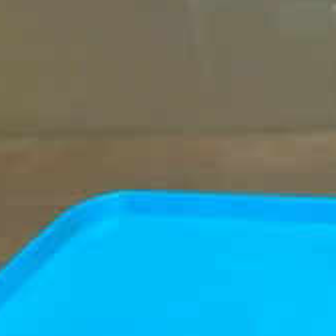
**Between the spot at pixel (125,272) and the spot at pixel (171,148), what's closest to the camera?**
spot at pixel (125,272)

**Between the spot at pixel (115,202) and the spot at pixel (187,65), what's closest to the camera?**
spot at pixel (115,202)

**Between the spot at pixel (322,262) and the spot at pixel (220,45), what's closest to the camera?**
spot at pixel (322,262)

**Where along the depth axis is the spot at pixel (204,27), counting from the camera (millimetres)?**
655

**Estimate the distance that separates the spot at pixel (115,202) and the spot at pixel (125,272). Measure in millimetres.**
100

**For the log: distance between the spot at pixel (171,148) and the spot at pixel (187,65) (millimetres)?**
88

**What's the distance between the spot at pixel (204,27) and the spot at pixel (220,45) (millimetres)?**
24

